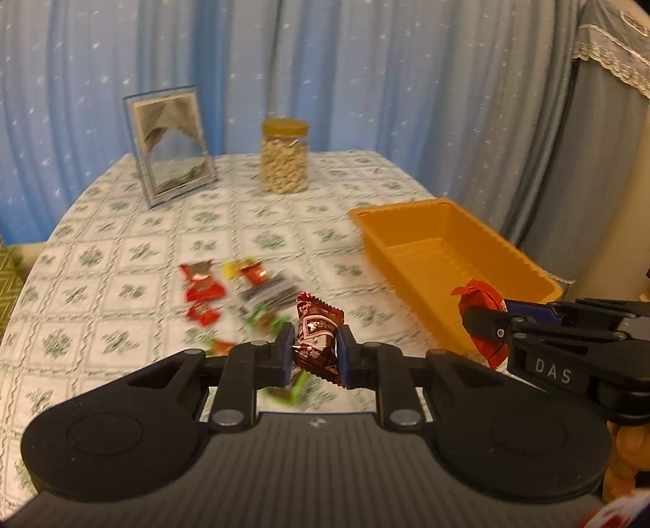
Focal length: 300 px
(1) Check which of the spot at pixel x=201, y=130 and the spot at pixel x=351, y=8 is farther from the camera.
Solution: spot at pixel x=351, y=8
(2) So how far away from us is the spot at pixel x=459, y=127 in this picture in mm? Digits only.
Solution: 898
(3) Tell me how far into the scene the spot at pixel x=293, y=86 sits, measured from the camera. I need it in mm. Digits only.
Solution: 767
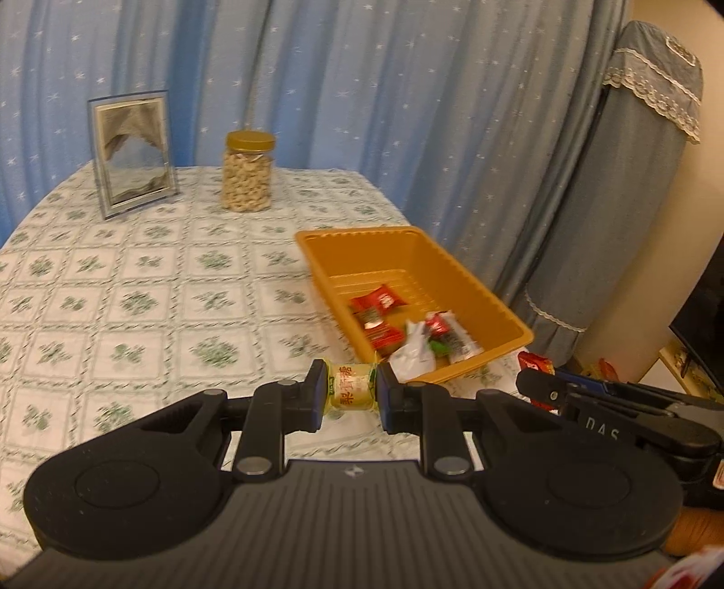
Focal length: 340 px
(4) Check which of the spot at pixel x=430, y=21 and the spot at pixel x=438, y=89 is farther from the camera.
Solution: spot at pixel x=438, y=89
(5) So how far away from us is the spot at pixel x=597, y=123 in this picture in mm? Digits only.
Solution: 949
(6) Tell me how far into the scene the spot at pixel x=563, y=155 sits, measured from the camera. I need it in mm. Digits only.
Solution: 1093
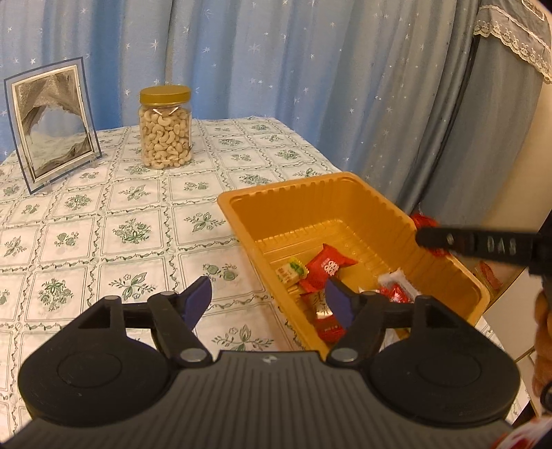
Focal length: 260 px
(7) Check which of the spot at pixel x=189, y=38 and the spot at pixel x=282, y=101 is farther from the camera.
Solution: spot at pixel x=282, y=101
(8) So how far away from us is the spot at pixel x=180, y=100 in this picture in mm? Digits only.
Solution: 386
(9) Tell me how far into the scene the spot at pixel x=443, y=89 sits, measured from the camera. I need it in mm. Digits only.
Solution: 891
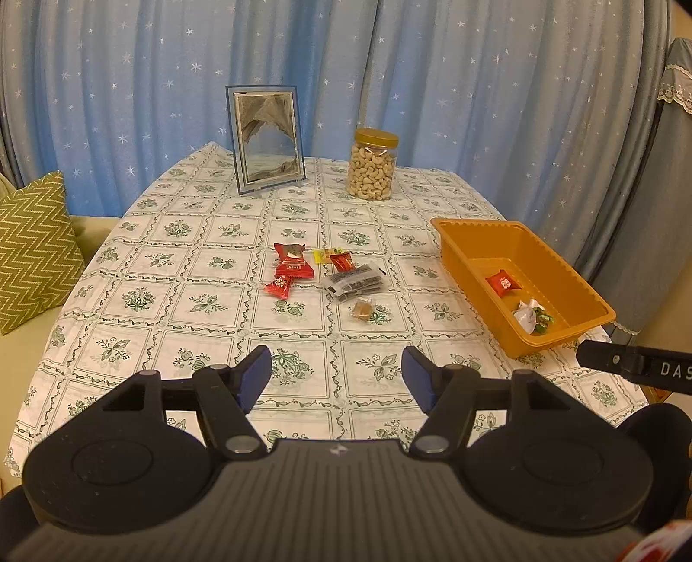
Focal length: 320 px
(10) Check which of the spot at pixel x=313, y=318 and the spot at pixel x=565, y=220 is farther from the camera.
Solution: spot at pixel x=565, y=220
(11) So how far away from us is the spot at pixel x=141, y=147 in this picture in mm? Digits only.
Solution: 831
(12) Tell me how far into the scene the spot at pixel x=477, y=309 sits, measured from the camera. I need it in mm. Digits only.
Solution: 412
